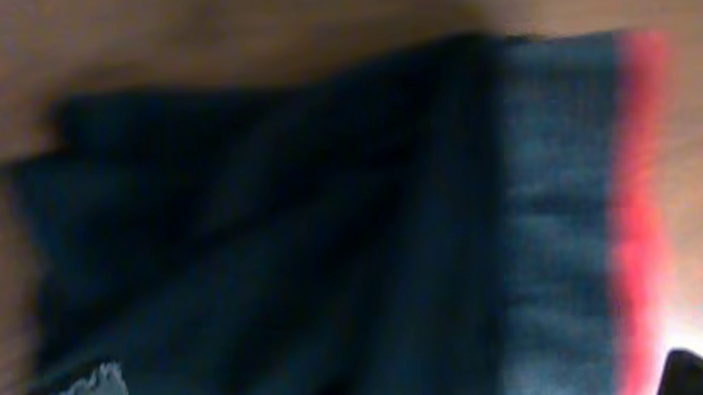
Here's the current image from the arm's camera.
> Need depth of point (93,63) from the camera. [centimeters]
16.7 centimeters.
> Need depth of point (303,124) from the camera. [centimeters]
19.9 centimeters.
> Now determine: point (85,385) or point (97,76), which is farther from the camera?
Point (97,76).
> I'd like to know which is nearer the camera: point (306,56) or point (688,289).
Point (306,56).
> So how far away from us is point (232,46) in this picture? [centimeters]
18.8 centimeters.
